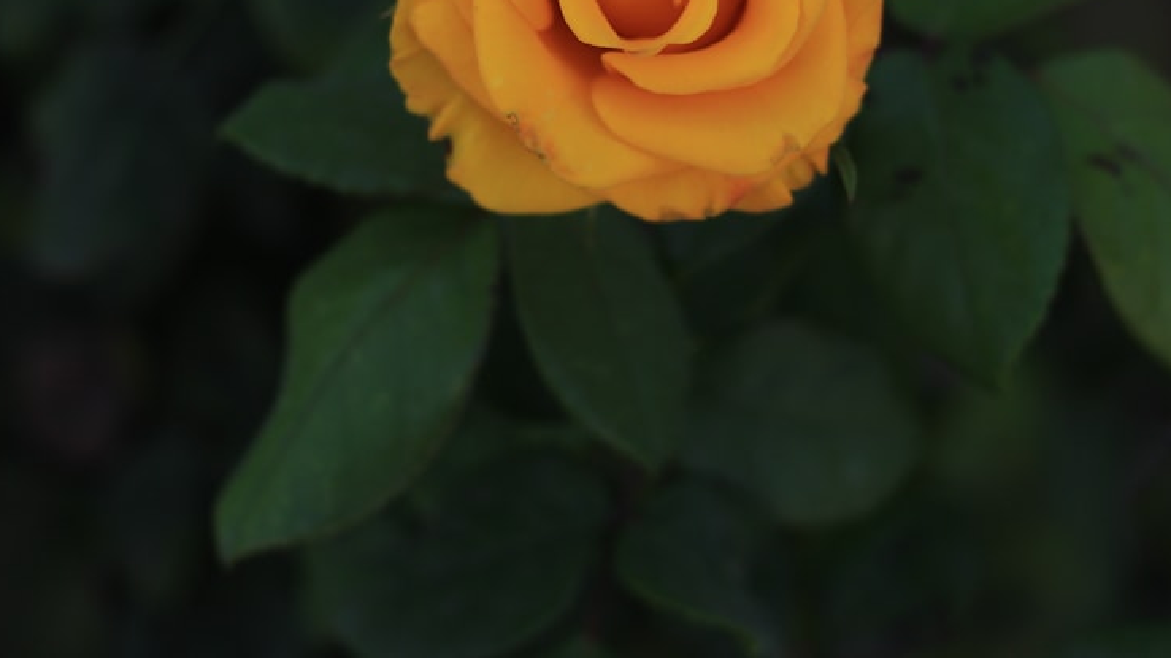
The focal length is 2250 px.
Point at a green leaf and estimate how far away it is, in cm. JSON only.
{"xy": [365, 376], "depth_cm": 37.9}
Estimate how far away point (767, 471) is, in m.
0.44
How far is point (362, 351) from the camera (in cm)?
38.0
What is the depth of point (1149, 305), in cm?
40.4
